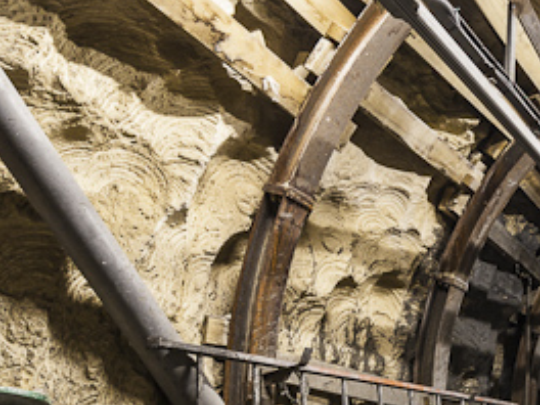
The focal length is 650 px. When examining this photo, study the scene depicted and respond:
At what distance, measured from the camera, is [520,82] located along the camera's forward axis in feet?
19.2

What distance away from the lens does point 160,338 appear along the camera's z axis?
3.85 meters

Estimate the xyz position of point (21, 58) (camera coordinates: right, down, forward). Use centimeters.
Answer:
(-129, -75, 411)

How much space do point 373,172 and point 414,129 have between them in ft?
1.78

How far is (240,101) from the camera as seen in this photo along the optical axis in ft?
16.0

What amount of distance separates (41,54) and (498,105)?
2.75m

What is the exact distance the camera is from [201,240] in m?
4.78

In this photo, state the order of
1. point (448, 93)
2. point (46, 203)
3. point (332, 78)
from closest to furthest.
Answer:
point (46, 203)
point (332, 78)
point (448, 93)

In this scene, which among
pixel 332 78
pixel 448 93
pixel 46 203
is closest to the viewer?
pixel 46 203

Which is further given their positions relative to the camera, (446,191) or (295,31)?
(446,191)

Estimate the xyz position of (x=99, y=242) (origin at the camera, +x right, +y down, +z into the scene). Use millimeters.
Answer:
(-843, 233, 3676)

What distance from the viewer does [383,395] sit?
5.38 meters

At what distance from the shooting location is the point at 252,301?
4658 millimetres

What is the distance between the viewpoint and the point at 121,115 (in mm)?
4471

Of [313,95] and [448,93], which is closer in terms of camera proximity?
[313,95]

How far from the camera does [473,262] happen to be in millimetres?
6071

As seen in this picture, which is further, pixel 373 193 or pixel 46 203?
pixel 373 193

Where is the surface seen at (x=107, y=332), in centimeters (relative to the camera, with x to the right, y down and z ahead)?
(-94, 81, 419)

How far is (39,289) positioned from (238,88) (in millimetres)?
1837

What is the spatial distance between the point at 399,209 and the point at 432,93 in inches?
42.8

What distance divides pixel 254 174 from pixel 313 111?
0.71 metres

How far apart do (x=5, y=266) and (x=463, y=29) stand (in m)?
3.01

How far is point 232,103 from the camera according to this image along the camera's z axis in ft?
15.9
